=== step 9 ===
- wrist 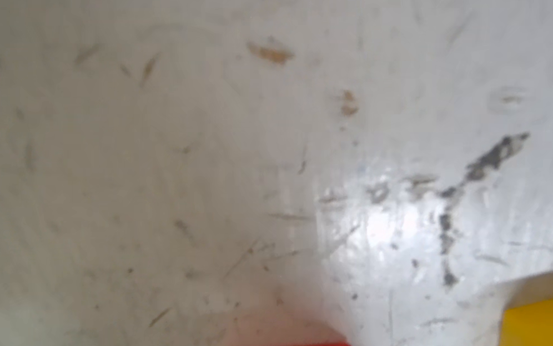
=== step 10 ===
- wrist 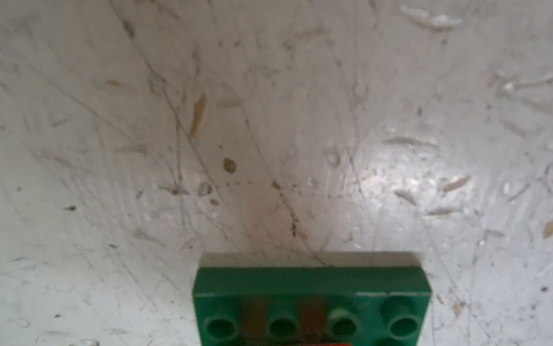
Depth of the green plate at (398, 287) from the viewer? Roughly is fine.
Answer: 94 millimetres.
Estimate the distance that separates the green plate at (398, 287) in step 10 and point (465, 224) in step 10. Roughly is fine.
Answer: 23 millimetres.
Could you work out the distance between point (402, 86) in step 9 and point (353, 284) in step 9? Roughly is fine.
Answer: 40 millimetres.
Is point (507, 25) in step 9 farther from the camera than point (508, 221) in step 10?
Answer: Nope.
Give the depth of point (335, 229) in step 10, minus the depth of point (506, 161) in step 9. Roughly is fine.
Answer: 24 millimetres.
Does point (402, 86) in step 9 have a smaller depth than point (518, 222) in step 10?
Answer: Yep.
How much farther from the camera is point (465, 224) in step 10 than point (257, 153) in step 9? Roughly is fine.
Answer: 27 millimetres.
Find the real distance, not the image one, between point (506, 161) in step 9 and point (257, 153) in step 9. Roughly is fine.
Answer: 49 millimetres.
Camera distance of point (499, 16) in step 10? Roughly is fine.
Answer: 73 millimetres.
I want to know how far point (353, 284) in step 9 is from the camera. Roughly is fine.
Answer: 80 millimetres.
